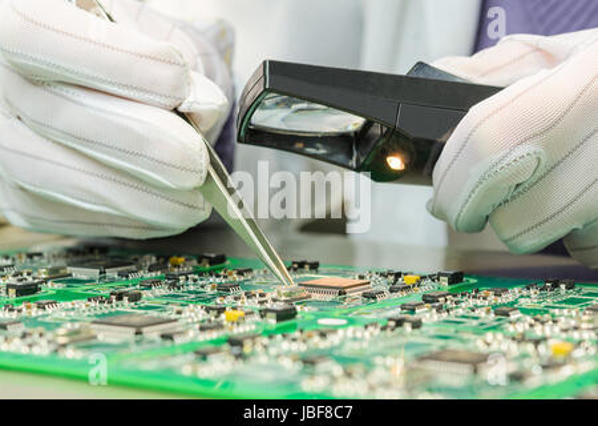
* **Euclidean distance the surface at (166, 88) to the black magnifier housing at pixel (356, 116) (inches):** 2.8
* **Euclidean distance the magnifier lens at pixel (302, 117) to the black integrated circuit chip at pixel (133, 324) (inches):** 5.1
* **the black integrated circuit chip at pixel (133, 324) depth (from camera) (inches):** 12.5
